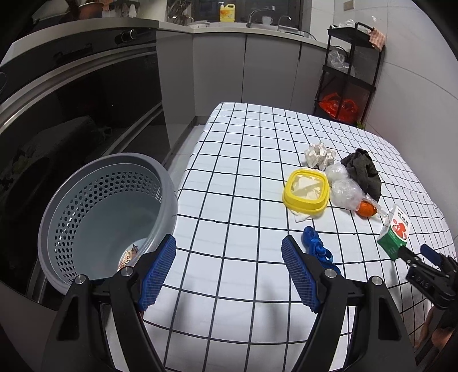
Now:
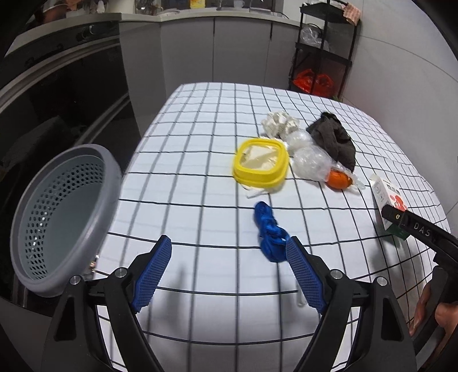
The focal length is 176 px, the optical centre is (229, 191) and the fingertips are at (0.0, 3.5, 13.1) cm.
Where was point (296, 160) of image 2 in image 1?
[334, 190]
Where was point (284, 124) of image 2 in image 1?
[324, 156]
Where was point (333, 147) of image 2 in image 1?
[364, 181]
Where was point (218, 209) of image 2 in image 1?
[273, 231]
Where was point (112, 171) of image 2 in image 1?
[169, 185]
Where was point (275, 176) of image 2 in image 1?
[320, 206]
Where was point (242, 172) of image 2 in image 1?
[292, 199]
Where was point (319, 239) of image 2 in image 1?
[350, 258]
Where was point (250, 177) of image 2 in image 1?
[299, 204]
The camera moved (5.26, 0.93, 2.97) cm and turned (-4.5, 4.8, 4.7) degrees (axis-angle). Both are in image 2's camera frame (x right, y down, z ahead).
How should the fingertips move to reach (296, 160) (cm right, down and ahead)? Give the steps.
Same point in image 1: (334, 190)
Lens distortion: too large to triangulate
Depth ~ 22.1 cm
Right of the camera ~ 9.1 cm
Down from the camera ~ -4.2 cm
Offset = (right, down, depth) - fingertips = (9.1, -4.2, 22.1) - (0.0, 3.5, 13.1) = (9.1, -7.7, 9.0) cm
Between the fingers? no
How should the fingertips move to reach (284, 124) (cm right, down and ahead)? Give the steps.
Same point in image 1: (324, 156)
Lens distortion: too large to triangulate
Depth ~ 25.8 cm
Right of the camera ~ 8.9 cm
Down from the camera ~ -10.9 cm
Offset = (right, down, depth) - fingertips = (8.9, -10.9, 25.8) - (0.0, 3.5, 13.1) = (8.9, -14.4, 12.7) cm
Between the fingers? no
